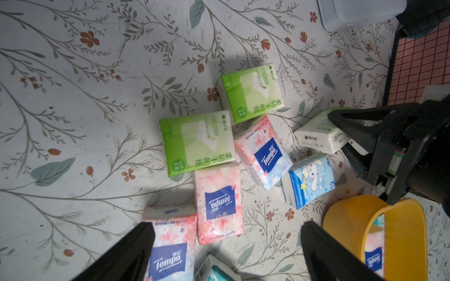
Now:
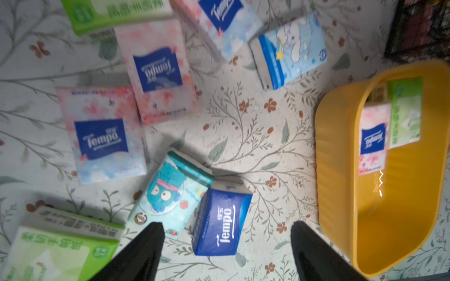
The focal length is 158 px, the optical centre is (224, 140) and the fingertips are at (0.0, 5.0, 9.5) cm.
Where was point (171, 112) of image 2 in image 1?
[223, 235]
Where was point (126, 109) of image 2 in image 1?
[191, 234]
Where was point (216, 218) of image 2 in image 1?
out of view
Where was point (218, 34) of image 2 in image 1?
[264, 174]
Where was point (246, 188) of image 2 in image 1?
out of view
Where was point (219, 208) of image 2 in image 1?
out of view
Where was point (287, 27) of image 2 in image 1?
[309, 166]
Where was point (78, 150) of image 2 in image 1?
[147, 272]
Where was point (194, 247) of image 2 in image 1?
out of view
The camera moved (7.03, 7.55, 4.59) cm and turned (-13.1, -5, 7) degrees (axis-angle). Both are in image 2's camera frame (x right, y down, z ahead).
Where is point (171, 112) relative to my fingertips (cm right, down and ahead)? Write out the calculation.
Same point in image 1: (223, 235)
Lens distortion: small, but non-square pixels can throw off triangulation
Depth by eye ~ 13.8 cm
Right of the camera = (x - centre x) * depth / focal length = (171 - 224) * 13.8 / 158 = -4.6 cm
Down from the camera = (y - centre y) * depth / focal length = (112 - 140) * 13.8 / 158 = -2.4 cm
Offset = (right, down, depth) - fingertips = (-4.6, -2.4, 13.8) - (0.0, 5.0, 9.5) = (-4.6, -7.4, 4.3) cm
Between the fingers? no
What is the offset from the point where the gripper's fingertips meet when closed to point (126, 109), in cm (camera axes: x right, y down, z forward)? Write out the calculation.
Same point in image 1: (191, 234)
Lens distortion: small
Corrected for the turn = (191, 234) rotated by (13.1, 5, -7) degrees = (216, 192)
Parallax in x = 216 - 126 = 90 px
Pixels from centre = 216 - 224 = -8 px
Depth = (focal length * move right - pixels from centre * move ahead) / parallax = (158 * 7.03 - (-8) * 4.59) / 90 = (1110.74 - (-36.72)) / 90 = 1147.46 / 90 = 12.7 cm
Right of the camera = (x - centre x) * depth / focal length = (126 - 224) * 12.7 / 158 = -7.9 cm
Down from the camera = (y - centre y) * depth / focal length = (109 - 140) * 12.7 / 158 = -2.5 cm
Offset = (right, down, depth) - fingertips = (-7.9, -2.5, 12.7) - (0.0, 5.0, 9.5) = (-7.9, -7.5, 3.2) cm
Between the fingers? no
